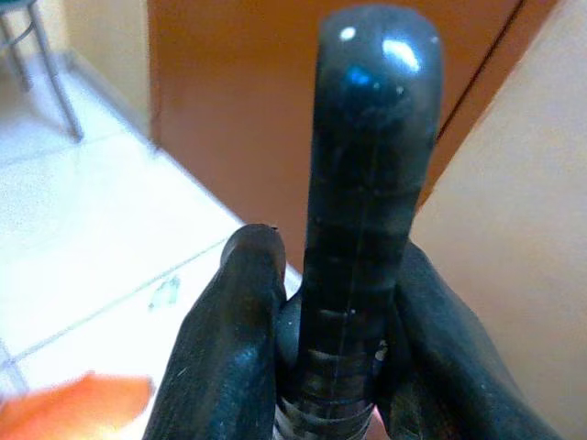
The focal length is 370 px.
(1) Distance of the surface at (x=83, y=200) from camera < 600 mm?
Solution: No.
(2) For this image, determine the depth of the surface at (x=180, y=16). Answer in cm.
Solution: 87.5 cm.
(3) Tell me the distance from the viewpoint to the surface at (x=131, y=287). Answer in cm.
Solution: 81.3 cm.
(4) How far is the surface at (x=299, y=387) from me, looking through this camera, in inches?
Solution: 2.7 in.
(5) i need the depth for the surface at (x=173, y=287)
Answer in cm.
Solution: 83.4 cm.
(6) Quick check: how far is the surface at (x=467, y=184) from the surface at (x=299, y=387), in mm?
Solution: 584 mm.
